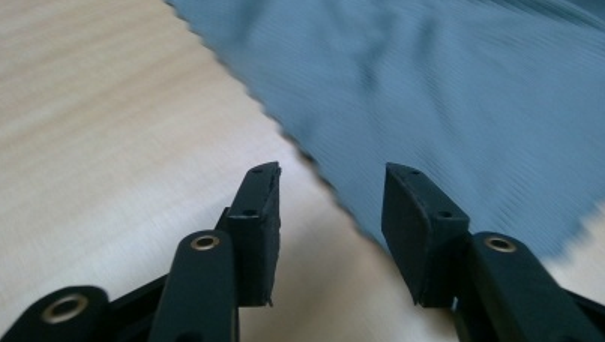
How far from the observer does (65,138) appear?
136mm

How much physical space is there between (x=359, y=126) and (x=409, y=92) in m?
0.034

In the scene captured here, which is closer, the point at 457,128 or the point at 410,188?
the point at 410,188

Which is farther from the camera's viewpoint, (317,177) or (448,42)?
(448,42)

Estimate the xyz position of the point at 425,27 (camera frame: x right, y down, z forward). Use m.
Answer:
(0.069, -0.081, 0.183)

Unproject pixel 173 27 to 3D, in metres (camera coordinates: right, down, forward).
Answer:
(-0.068, -0.075, 0.170)

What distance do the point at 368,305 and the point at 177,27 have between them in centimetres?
16.2

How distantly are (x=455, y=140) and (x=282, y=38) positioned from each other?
0.330 ft

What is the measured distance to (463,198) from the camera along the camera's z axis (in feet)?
0.447

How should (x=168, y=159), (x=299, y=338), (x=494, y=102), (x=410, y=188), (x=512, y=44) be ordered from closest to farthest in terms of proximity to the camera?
(x=410, y=188), (x=299, y=338), (x=168, y=159), (x=494, y=102), (x=512, y=44)

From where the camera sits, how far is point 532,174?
144mm

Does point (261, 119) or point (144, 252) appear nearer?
point (144, 252)

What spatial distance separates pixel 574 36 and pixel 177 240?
23.7cm

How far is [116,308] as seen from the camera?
5.8 centimetres

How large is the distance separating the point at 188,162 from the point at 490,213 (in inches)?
4.99

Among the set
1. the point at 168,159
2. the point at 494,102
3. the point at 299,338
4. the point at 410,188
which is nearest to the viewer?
the point at 410,188

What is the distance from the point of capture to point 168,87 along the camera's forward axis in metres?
0.152

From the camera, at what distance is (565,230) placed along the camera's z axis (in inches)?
5.24

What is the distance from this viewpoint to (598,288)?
0.123m

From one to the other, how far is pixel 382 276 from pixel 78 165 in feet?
0.419

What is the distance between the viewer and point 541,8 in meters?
0.195

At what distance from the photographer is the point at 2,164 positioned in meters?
0.129

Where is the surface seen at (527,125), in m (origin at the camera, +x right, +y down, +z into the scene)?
(0.108, -0.022, 0.156)
